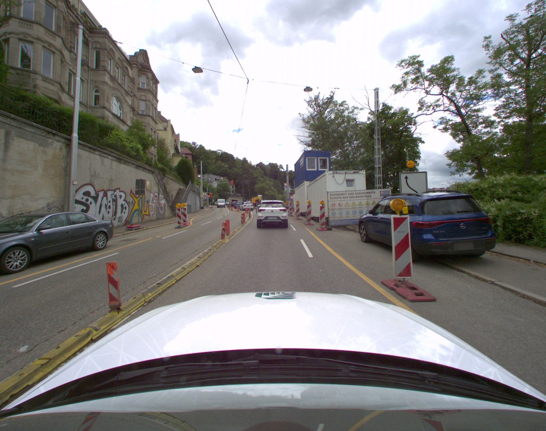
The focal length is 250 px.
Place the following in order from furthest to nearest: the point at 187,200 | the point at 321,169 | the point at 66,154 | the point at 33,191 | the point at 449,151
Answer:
1. the point at 187,200
2. the point at 321,169
3. the point at 449,151
4. the point at 66,154
5. the point at 33,191

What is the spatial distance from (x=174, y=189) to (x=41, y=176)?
822 inches

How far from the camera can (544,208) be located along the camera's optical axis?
6.52 metres

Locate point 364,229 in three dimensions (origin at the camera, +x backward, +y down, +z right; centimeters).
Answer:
(-884, 47, 325)

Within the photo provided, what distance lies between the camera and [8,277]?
564 centimetres

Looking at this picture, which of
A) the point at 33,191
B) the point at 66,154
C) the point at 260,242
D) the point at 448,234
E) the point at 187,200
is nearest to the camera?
the point at 448,234

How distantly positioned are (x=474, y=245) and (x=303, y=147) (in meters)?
32.9

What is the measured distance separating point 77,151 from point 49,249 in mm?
7340

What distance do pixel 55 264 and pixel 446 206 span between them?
10.4m

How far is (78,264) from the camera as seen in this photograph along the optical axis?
22.1ft

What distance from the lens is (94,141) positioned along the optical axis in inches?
574

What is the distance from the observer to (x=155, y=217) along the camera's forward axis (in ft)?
68.6

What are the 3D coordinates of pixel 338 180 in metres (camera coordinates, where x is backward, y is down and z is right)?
(-15.03, -2.10, 4.02)

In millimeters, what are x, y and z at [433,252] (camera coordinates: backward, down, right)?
(-5480, 793, 3492)

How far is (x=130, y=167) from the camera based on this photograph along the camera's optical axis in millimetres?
16666

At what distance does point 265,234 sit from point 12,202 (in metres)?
9.66

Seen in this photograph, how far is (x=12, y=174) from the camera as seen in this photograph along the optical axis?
9.02m

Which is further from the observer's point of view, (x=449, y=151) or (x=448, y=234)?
(x=449, y=151)

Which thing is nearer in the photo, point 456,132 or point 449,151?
point 449,151

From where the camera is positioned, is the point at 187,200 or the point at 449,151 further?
the point at 187,200

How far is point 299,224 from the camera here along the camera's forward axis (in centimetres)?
1632

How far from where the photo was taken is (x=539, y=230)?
6.40 metres

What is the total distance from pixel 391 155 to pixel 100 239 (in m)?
18.7
